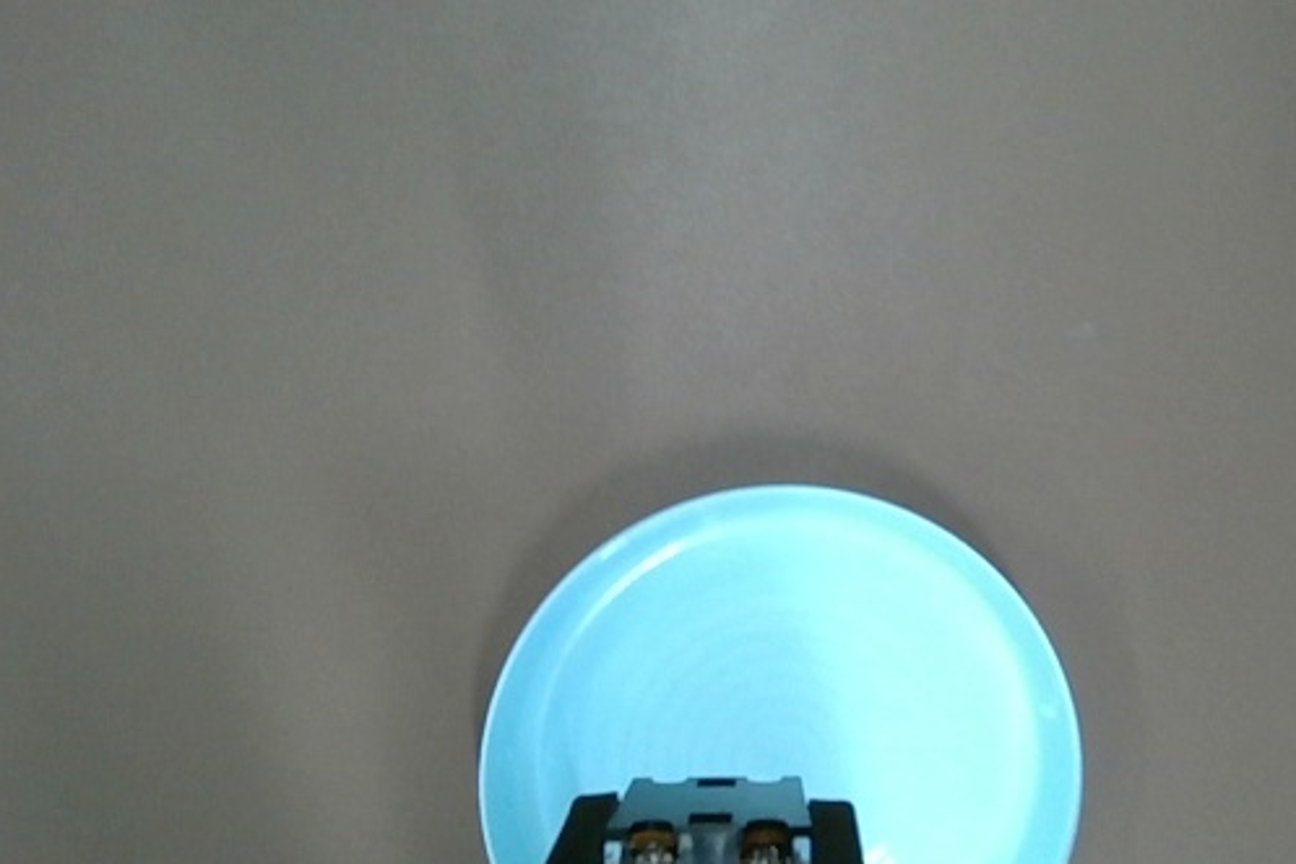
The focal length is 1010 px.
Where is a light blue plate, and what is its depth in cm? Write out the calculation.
Position in the image: (763, 631)
Endpoints: (505, 665), (1079, 752)
Apparent size = sqrt((1079 - 505)^2 + (752 - 665)^2) = 581 px
True size ≈ 17.9 cm
Depth = focal length * true size / apparent size = 1010 * 17.9 / 581 = 31.1 cm
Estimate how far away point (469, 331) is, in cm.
30.8
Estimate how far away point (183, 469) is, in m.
0.305
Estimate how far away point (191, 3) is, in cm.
29.4
